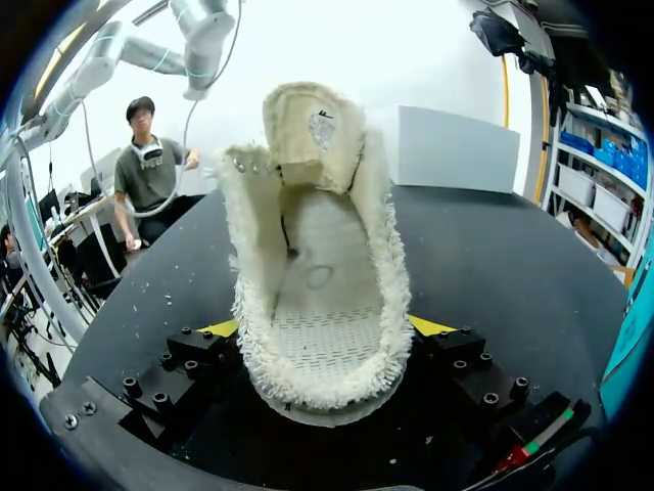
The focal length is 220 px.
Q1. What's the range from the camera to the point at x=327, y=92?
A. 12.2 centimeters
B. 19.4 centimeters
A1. A. 12.2 centimeters

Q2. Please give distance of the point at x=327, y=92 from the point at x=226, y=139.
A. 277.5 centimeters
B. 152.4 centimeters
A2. B. 152.4 centimeters

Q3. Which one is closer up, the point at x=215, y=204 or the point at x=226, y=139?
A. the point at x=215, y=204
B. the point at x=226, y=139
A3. A. the point at x=215, y=204

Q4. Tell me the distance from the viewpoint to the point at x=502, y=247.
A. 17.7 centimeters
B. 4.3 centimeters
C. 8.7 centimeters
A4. A. 17.7 centimeters

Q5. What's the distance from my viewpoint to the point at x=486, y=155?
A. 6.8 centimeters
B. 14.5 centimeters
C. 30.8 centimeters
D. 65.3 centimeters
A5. C. 30.8 centimeters

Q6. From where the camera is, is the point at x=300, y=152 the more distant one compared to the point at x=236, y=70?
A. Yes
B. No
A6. B. No

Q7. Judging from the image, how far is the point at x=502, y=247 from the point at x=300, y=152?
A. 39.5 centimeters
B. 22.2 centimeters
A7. B. 22.2 centimeters

